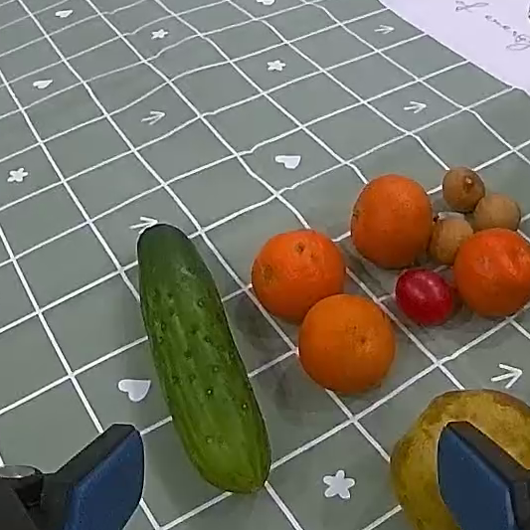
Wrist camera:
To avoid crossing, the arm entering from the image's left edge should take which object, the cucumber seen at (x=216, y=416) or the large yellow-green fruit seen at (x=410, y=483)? the cucumber
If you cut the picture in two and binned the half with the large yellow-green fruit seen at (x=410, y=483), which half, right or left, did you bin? right
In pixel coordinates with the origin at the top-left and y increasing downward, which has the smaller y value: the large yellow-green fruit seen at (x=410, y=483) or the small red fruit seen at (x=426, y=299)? the small red fruit
